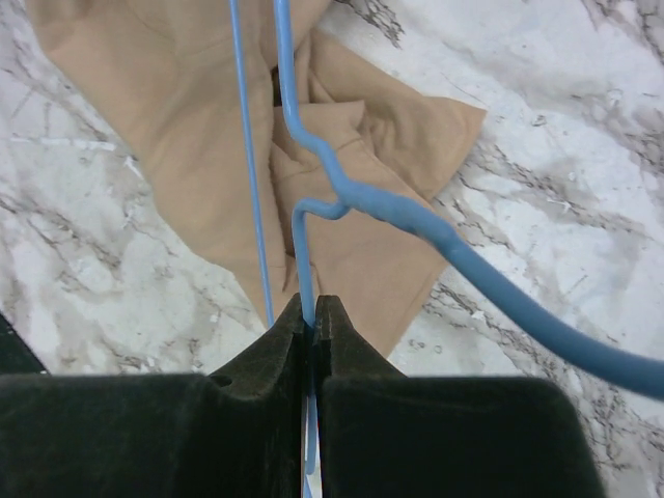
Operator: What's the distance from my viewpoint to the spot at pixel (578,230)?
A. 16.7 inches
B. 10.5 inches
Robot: B
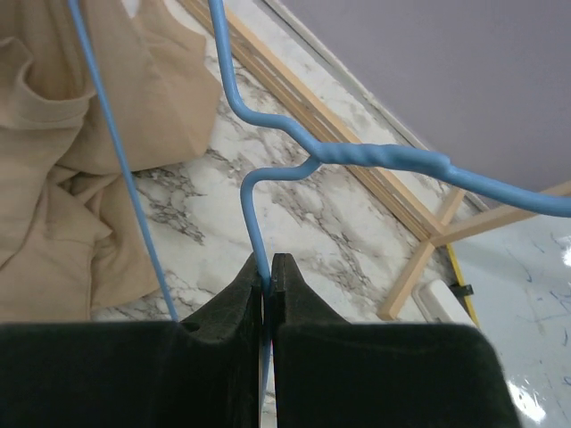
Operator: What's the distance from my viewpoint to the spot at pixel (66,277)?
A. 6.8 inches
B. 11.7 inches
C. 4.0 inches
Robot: B
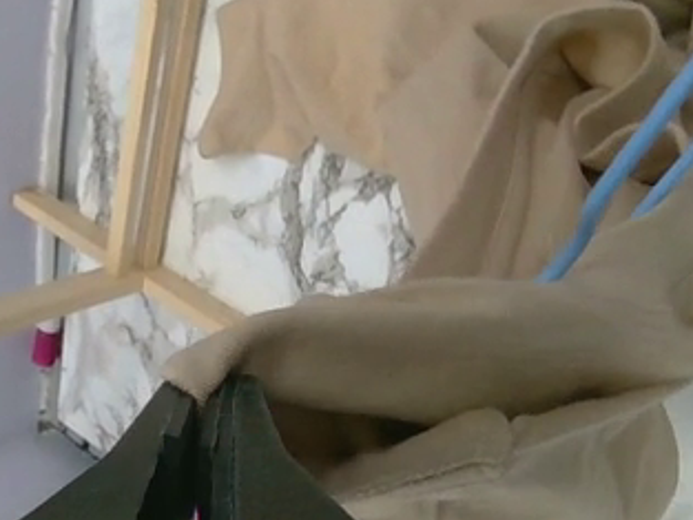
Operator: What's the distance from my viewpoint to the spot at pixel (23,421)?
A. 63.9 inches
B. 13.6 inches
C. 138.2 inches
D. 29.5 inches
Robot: D
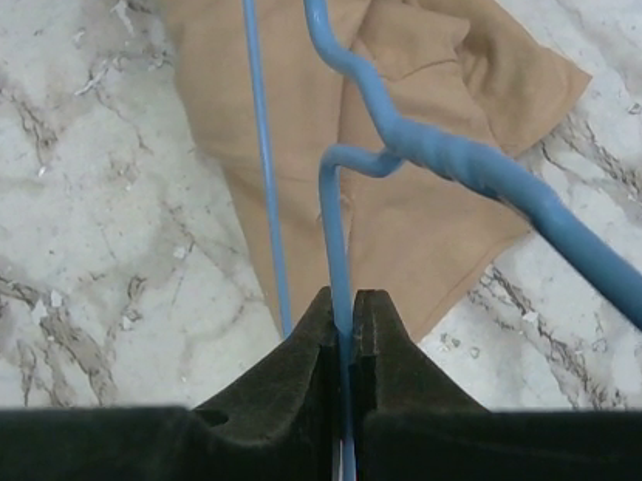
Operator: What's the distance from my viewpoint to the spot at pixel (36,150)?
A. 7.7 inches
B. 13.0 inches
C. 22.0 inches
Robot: B
